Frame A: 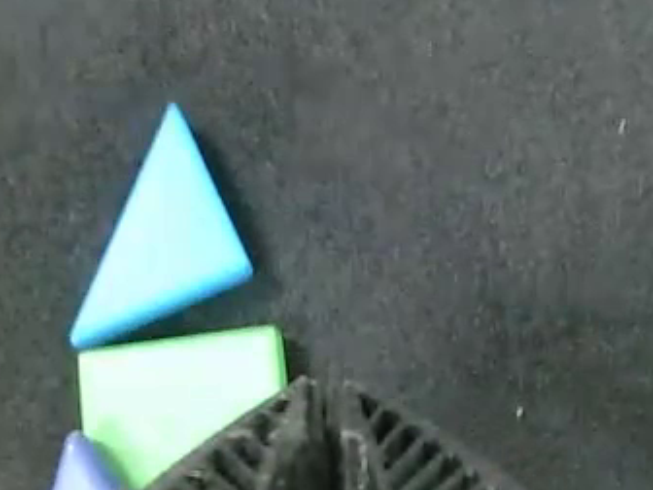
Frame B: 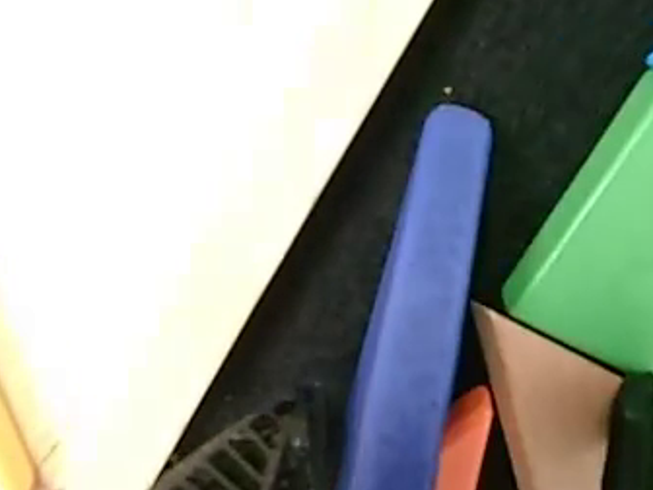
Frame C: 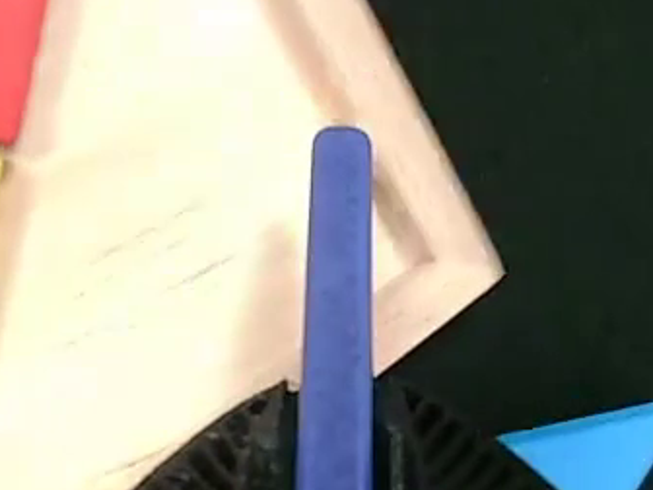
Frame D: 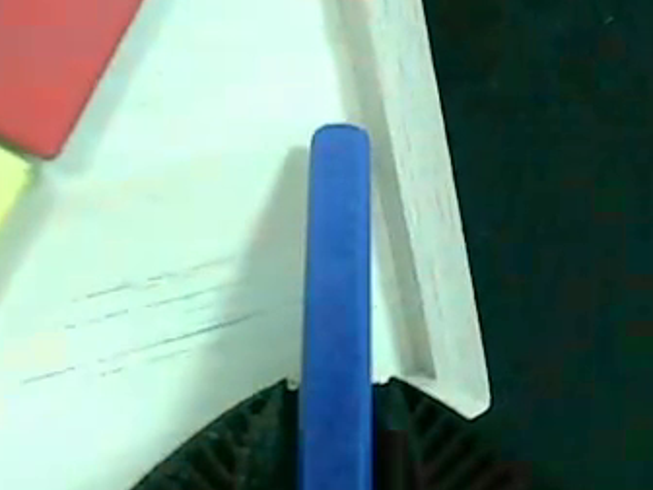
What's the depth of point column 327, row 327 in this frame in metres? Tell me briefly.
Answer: Maybe 0.125 m.
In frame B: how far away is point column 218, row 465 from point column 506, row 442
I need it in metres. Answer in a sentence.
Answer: It comes to 0.044 m.
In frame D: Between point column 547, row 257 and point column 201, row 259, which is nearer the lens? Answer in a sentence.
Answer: It's point column 201, row 259.
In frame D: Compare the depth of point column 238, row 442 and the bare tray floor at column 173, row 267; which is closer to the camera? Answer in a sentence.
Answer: That's point column 238, row 442.
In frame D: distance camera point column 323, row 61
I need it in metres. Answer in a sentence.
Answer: Point column 323, row 61 sits about 0.145 m away.
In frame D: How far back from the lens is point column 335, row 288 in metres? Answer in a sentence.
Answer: Its depth is about 0.126 m.
